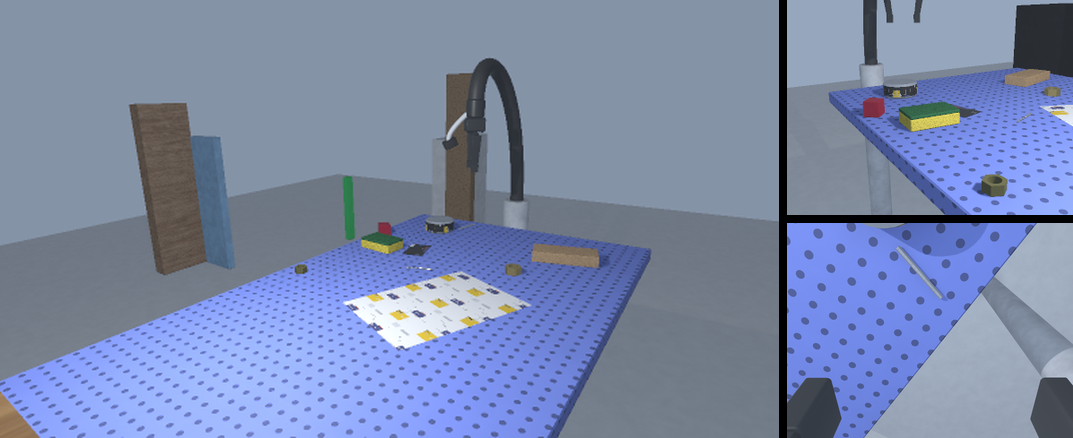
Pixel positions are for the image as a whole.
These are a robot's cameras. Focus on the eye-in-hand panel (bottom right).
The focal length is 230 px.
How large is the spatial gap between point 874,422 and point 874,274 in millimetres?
214

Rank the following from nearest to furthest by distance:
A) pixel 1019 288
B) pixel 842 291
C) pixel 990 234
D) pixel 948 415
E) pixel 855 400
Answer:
pixel 990 234 → pixel 842 291 → pixel 855 400 → pixel 1019 288 → pixel 948 415

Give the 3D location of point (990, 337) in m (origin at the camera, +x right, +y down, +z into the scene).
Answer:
(0.313, 0.034, 1.180)

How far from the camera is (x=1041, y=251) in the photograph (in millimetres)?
998

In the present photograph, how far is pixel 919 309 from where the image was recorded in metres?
0.25

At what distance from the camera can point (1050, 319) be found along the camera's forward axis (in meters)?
1.14

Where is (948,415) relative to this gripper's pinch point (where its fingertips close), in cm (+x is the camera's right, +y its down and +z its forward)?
(11.1, 50.0, 133.0)

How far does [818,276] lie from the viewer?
0.24 m

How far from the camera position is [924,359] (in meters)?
0.28

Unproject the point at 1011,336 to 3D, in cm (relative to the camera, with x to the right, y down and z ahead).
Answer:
(42.1, 2.9, 117.8)

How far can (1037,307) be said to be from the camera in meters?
1.11

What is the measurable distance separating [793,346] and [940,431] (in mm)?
1384

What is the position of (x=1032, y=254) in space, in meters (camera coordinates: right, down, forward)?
(0.452, -0.337, 1.003)

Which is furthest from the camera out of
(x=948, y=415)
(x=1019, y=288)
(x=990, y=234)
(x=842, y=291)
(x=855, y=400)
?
(x=948, y=415)

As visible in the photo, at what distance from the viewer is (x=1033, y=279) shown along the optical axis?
105.1 centimetres

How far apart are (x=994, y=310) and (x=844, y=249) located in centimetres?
64.4

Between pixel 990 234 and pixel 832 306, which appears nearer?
pixel 990 234

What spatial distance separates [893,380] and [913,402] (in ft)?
3.73

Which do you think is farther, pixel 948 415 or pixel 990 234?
pixel 948 415

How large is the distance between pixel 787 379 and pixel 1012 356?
1133 mm

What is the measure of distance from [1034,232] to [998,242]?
0.90m

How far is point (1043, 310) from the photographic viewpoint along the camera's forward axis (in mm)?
1116

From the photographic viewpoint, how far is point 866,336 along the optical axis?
269 millimetres

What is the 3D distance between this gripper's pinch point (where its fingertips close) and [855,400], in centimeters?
25.9

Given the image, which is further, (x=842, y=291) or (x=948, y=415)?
(x=948, y=415)

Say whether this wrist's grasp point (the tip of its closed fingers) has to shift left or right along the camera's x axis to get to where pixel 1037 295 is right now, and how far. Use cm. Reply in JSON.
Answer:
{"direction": "right", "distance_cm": 51.2}

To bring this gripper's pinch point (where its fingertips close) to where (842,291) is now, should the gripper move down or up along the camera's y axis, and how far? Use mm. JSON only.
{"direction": "up", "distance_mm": 68}
